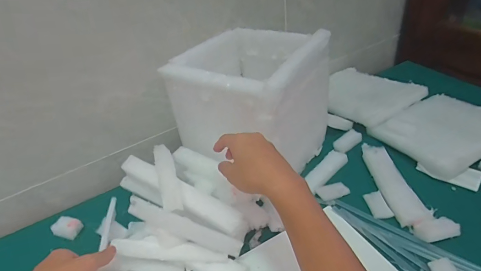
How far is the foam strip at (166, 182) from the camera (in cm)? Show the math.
Endpoints: (161, 144), (174, 210)
Real span ≈ 10.8 cm
Span in pixels = √((174 − 161)² + (210 − 144)²) = 67 px
Focal length ≈ 330 px
Depth = focal length × real span ÷ span in pixels = 330 × 10.8 ÷ 67 = 53.2 cm
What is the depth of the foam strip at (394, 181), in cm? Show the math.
Endpoints: (362, 144), (418, 221)
Real span ≈ 16.3 cm
Span in pixels = √((418 − 362)² + (221 − 144)²) = 95 px
Depth = focal length × real span ÷ span in pixels = 330 × 16.3 ÷ 95 = 56.6 cm
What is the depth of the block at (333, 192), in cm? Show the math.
Endpoints: (318, 195), (347, 187)
Real span ≈ 5.4 cm
Span in pixels = √((347 − 318)² + (195 − 187)²) = 30 px
Depth = focal length × real span ÷ span in pixels = 330 × 5.4 ÷ 30 = 59.4 cm
